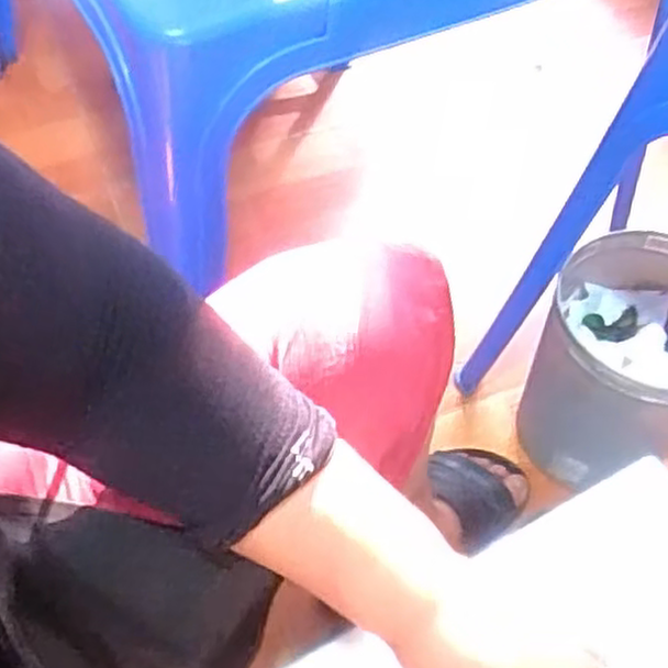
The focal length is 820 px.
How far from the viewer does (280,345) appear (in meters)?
0.438

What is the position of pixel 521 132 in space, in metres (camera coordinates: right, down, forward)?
(0.312, -0.338, 1.388)

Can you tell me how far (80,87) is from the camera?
4.101ft

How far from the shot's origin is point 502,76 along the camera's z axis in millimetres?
1319

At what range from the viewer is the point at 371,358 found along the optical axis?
452 mm

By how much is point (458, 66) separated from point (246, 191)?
1.333ft

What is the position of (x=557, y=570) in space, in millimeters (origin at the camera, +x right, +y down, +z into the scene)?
(148, 158, 558)

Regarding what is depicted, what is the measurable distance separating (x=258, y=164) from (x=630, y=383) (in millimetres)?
693

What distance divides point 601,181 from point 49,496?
0.500 metres

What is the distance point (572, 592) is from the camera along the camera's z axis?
0.551m

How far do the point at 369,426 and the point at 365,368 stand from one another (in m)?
0.037

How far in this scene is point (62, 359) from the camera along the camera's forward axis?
317 mm

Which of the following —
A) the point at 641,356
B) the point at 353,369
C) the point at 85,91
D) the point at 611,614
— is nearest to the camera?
the point at 353,369

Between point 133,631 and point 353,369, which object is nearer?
point 133,631

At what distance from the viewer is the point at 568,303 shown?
2.759 feet

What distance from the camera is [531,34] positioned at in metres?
1.288

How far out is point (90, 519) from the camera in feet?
1.345

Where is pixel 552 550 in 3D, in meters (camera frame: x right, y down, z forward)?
(0.146, 0.147, 0.564)

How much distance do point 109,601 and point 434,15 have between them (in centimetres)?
46.3

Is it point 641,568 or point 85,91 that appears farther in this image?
point 85,91

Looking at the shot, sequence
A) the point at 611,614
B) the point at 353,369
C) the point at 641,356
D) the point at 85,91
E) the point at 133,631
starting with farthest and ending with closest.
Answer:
the point at 85,91
the point at 641,356
the point at 611,614
the point at 353,369
the point at 133,631

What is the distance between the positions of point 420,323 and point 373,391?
49 mm

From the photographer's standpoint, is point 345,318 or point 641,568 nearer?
point 345,318
